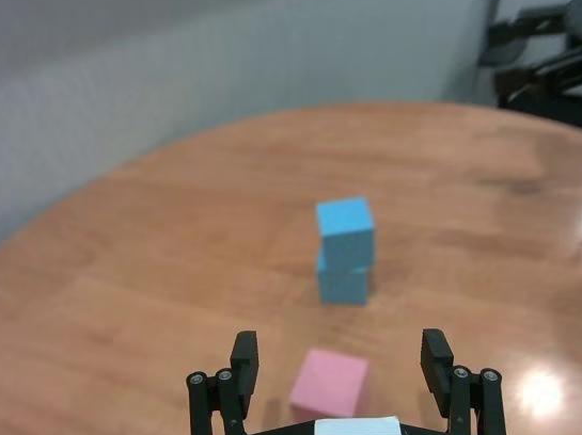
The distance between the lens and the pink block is 18.9 centimetres.
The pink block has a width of 3.0 centimetres.
